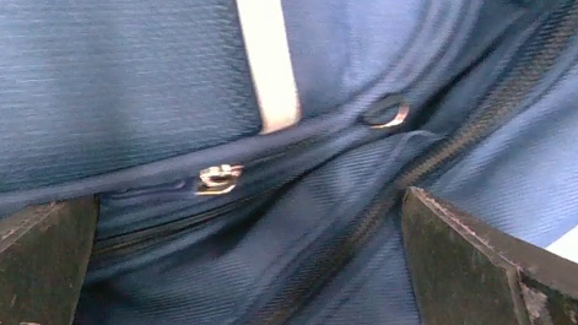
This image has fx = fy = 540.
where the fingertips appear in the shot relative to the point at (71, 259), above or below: Above.
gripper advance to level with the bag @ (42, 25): 1.9 cm.
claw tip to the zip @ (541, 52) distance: 9.2 cm.
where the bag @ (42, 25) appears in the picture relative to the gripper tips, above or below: Above.
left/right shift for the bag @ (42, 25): Left: 4.8 cm.
